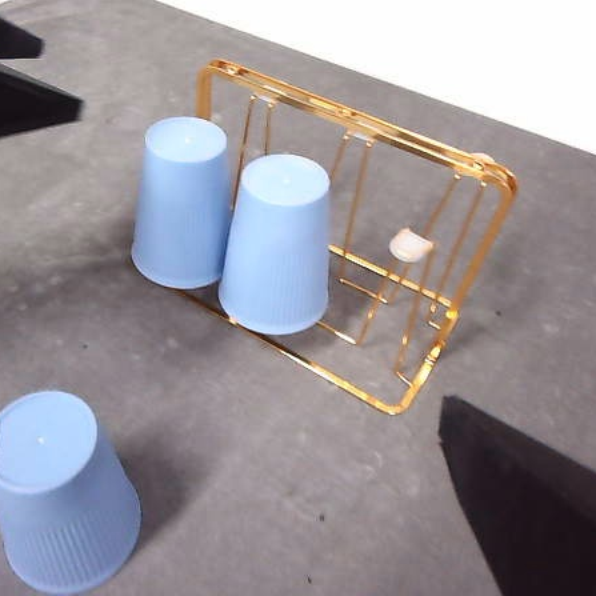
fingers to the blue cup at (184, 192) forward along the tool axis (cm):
29.6
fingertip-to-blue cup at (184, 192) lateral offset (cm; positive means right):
-2.2
